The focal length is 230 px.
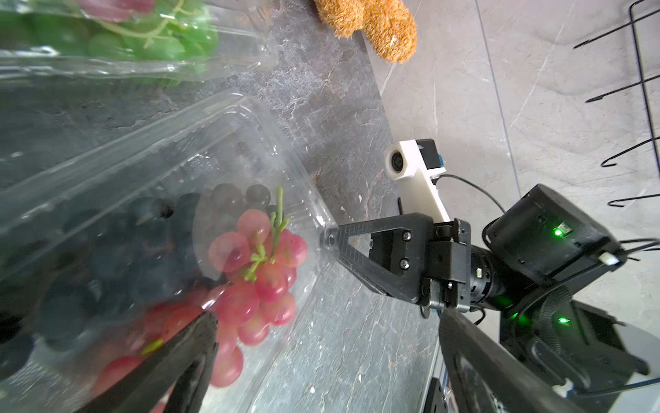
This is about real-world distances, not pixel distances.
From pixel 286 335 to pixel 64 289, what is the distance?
5.81 inches

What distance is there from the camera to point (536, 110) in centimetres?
38.8

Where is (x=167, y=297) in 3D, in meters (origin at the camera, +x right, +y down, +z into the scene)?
(-0.096, 0.056, 0.137)

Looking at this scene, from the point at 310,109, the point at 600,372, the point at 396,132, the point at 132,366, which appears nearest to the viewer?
the point at 132,366

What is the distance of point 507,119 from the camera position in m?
0.412

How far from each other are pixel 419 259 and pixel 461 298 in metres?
0.034

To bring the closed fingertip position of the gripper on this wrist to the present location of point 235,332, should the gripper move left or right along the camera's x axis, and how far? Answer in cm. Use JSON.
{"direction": "left", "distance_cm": 5.2}

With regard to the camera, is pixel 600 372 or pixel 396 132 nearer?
pixel 600 372

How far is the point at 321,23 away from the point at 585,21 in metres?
0.376

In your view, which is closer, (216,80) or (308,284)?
(216,80)

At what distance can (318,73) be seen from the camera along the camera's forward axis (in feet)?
1.001

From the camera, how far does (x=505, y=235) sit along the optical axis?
0.627ft

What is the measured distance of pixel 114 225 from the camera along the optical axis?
0.425 ft

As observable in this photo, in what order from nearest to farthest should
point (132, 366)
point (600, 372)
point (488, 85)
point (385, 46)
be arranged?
1. point (132, 366)
2. point (600, 372)
3. point (385, 46)
4. point (488, 85)

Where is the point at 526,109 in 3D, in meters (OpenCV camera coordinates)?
(0.337, -0.142, 0.394)

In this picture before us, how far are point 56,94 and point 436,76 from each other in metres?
0.512

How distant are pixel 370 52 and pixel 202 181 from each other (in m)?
0.408

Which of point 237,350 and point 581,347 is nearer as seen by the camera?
point 237,350

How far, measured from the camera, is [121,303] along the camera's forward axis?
0.408 ft

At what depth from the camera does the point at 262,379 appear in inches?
7.08

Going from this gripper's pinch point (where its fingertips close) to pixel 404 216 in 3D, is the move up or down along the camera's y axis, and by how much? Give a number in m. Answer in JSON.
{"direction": "up", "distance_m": 0.037}

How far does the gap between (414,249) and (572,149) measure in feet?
1.354

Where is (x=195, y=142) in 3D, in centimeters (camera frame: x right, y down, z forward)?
(-9.9, -3.9, 17.1)

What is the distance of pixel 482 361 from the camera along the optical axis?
71mm

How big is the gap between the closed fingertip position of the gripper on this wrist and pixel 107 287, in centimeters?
12.1

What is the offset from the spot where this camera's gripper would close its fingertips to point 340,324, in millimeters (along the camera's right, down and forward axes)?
(12, 81, 162)

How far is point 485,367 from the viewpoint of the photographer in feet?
0.230
